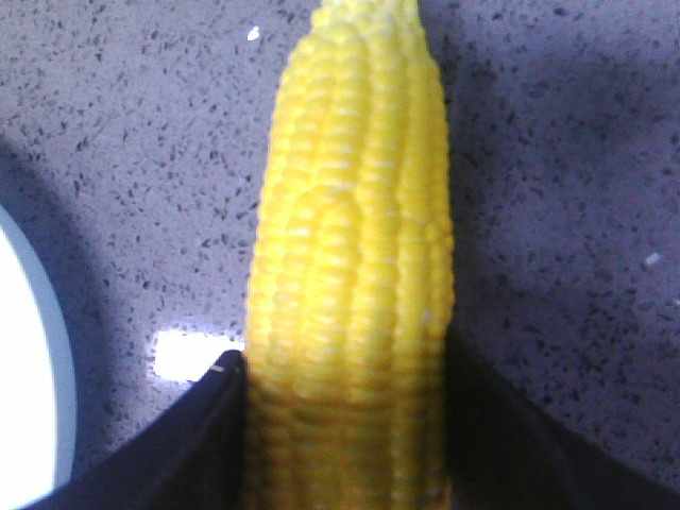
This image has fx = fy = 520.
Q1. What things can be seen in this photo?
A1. A yellow ear of corn, part of a round white object, and dark gripper fingers over a speckled grey surface.

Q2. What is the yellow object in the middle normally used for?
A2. Eating as food

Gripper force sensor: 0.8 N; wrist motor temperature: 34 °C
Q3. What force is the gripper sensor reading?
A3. 0.8 N

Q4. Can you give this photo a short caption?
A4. Corn cob on a speckled countertop

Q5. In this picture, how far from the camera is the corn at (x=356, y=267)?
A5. About 10.0 centimeters.

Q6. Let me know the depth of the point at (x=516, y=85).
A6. About 13.9 centimeters.

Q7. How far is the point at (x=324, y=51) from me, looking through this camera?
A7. About 11.1 centimeters.

